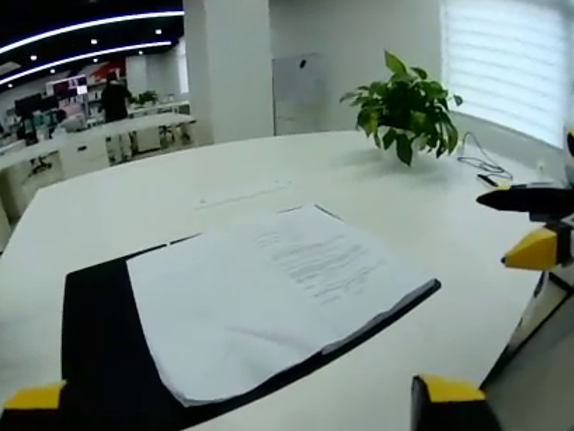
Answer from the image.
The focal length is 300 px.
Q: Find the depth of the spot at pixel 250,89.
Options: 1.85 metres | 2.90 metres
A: 2.90 metres
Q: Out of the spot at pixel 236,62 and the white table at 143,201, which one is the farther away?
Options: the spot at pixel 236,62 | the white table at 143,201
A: the spot at pixel 236,62
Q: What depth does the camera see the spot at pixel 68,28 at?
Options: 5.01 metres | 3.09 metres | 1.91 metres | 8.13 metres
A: 3.09 metres
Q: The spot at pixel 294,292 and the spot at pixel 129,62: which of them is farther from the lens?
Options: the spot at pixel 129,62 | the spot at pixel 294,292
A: the spot at pixel 129,62
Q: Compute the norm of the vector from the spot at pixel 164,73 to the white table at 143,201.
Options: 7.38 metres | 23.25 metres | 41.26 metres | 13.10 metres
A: 7.38 metres
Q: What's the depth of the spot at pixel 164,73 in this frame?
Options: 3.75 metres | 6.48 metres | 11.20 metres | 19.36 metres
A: 6.48 metres
